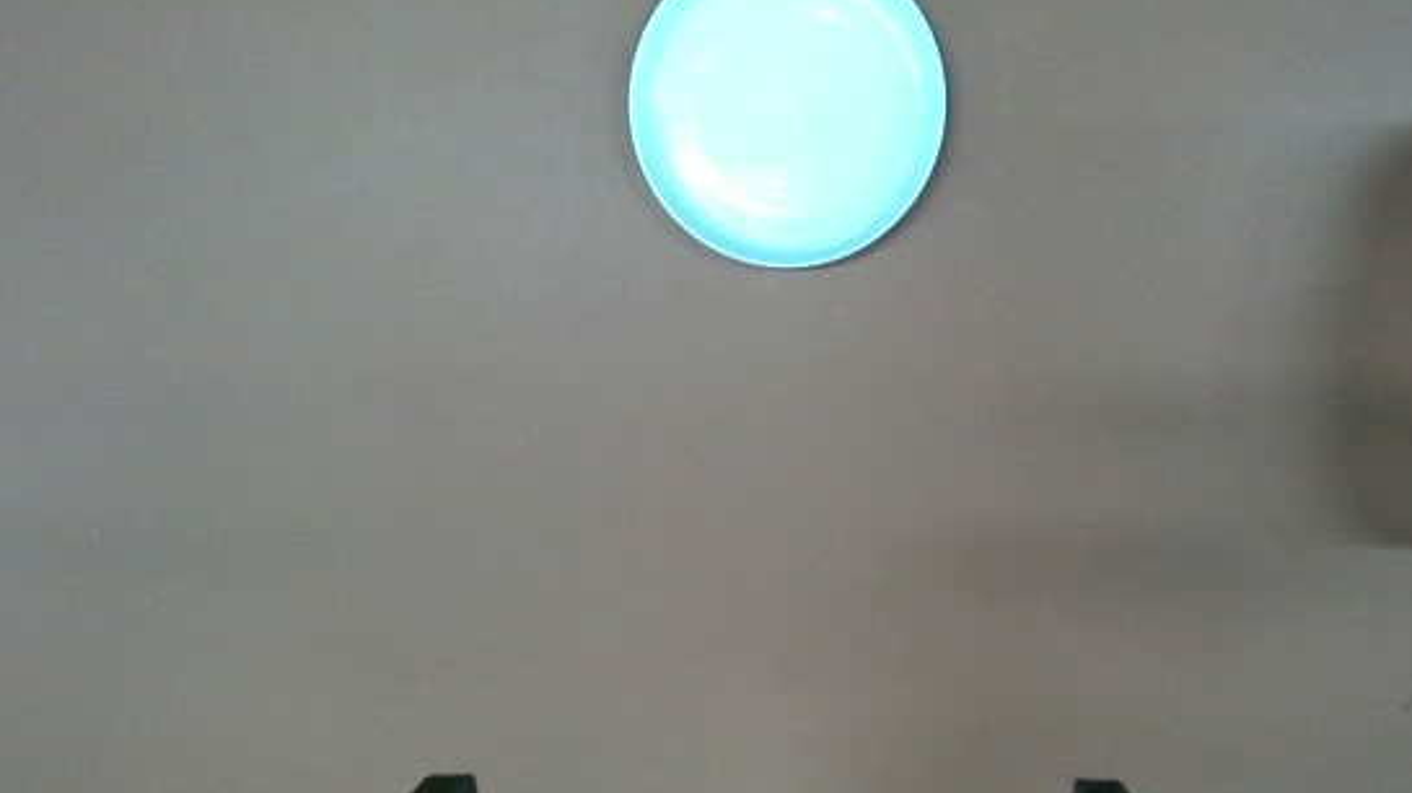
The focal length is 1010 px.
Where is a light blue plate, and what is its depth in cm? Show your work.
Pixel: (786, 94)
Edges: (630, 102), (944, 102)
Size in the image = 944 - 630 = 314 px
Real size ≈ 18.4 cm
Distance = focal length × real size / size in the image = 1010 × 18.4 / 314 = 59.2 cm
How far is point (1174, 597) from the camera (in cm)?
64.5
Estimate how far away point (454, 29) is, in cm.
60.3
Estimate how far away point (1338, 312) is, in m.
0.61
